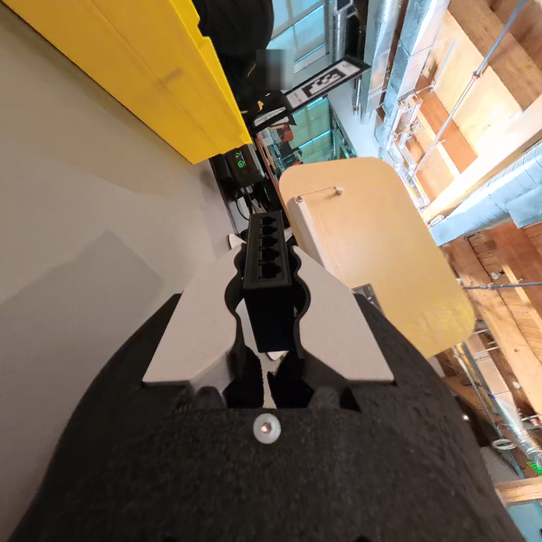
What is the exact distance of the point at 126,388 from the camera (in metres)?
0.061

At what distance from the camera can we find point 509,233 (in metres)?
3.247

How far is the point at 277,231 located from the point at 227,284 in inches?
2.39

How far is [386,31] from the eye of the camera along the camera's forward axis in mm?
3271

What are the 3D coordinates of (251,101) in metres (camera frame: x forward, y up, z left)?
(1.207, 0.896, 0.106)

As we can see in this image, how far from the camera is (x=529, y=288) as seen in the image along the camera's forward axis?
3147 millimetres

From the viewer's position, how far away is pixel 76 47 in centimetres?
18.9

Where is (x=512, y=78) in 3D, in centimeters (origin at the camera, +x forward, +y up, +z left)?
(233.6, 196.4, -246.1)

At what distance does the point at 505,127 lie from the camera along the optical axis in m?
2.831

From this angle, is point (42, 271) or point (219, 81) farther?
point (219, 81)

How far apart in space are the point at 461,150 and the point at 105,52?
4.821 m

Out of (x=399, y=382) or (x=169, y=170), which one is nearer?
(x=399, y=382)

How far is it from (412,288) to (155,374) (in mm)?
377

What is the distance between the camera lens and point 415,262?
366 millimetres

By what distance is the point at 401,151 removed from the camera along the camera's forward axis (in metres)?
4.639

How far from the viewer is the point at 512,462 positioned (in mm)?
4657

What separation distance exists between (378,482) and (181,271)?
0.721 feet

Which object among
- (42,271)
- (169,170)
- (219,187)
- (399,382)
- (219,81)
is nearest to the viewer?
(399,382)

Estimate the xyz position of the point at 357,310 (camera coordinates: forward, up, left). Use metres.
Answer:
(0.086, -0.015, -0.032)

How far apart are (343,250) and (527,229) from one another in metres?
4.451

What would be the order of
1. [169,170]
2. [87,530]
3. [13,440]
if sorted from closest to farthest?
[87,530] < [13,440] < [169,170]

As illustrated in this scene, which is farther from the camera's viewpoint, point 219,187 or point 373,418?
point 219,187

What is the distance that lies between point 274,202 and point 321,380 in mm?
2619
